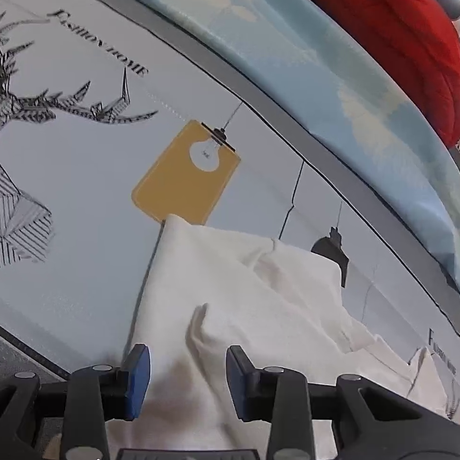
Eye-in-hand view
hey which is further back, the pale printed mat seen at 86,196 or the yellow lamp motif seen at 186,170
yellow lamp motif

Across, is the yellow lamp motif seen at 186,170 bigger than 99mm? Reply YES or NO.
NO

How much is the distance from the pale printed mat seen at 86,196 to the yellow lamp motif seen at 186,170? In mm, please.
90

